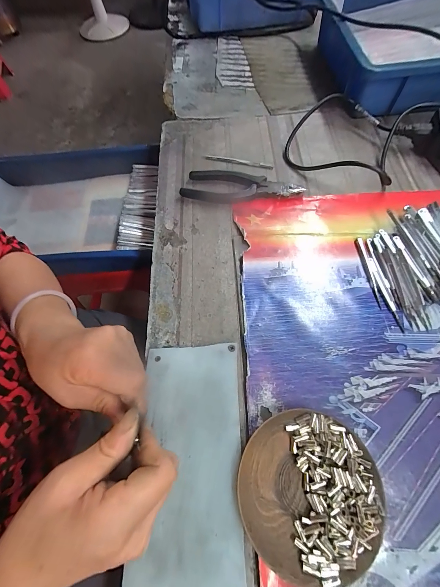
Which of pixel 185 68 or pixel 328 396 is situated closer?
pixel 328 396

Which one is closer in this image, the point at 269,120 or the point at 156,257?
the point at 156,257

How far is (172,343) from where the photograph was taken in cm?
28.6

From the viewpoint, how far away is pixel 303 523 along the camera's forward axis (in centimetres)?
21.2

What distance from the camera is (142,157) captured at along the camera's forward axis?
1.874ft

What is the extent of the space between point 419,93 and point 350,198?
0.677 feet

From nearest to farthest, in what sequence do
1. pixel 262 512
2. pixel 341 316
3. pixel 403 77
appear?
1. pixel 262 512
2. pixel 341 316
3. pixel 403 77

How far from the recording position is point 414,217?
0.315 metres

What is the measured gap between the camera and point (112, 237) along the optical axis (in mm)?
549

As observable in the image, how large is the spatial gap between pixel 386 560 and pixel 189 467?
0.169 meters

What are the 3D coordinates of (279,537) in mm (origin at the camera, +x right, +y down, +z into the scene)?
(47, 194, 208)

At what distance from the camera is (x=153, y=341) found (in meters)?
0.287

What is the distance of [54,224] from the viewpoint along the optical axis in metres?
0.573

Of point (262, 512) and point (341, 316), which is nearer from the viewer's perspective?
point (262, 512)

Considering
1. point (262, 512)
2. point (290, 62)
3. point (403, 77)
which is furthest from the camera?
point (290, 62)

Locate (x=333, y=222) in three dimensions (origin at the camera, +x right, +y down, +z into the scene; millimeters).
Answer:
(150, -94, 344)

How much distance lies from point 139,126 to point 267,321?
1.359 metres

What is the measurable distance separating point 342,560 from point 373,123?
0.518 m

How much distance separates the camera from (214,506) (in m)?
0.217

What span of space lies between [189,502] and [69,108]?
6.157 ft

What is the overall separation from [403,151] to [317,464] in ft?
1.453

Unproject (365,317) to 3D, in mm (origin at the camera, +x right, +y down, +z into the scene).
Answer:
(163, 27, 292)

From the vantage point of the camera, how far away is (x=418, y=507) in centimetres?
21.9
